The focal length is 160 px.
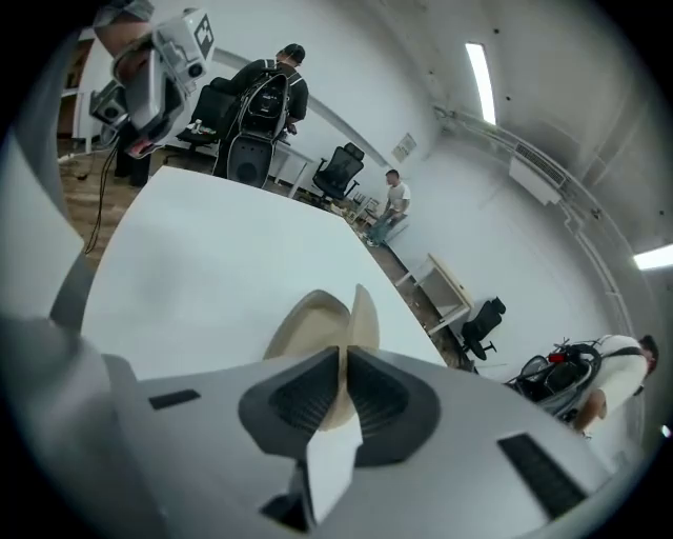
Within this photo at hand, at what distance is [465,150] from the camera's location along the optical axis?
2.48 metres

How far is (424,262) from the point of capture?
219.8 centimetres

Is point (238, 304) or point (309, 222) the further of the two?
point (309, 222)

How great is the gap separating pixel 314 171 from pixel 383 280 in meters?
2.82

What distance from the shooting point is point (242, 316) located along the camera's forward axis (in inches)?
6.72

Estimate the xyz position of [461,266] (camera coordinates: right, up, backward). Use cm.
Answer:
(226.7, 0.2, -260.2)

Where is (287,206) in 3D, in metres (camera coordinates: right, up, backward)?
(-0.150, 0.170, -0.422)

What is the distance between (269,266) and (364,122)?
10.397 ft

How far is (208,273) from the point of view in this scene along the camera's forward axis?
0.17m

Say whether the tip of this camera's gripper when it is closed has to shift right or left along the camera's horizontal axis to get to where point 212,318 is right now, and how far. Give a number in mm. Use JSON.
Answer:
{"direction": "left", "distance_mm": 136}

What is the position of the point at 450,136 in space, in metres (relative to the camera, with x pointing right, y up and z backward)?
(2.586, 3.084, -2.681)

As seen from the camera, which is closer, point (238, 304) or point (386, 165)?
point (238, 304)

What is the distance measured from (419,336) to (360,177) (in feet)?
11.14

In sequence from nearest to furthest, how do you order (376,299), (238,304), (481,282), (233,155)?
(238,304) → (376,299) → (233,155) → (481,282)

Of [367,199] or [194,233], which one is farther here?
[367,199]

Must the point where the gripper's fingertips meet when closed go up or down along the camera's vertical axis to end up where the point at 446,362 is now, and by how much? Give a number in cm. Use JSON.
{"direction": "down", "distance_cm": 131.0}

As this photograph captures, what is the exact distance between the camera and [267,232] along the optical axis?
0.987 feet

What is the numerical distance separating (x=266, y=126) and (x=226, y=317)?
135.8 centimetres

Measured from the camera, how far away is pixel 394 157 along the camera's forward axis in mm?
2937

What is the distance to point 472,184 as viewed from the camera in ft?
8.01

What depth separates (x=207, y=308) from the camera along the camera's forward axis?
0.15 m

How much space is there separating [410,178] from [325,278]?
4.15 meters

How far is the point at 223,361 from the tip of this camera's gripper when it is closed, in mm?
121

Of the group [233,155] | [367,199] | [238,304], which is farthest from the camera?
[367,199]

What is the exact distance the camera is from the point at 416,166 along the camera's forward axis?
3294 millimetres

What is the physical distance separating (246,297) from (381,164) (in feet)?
12.19

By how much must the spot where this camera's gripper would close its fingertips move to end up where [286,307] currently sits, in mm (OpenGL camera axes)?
(-71, -6, -112)
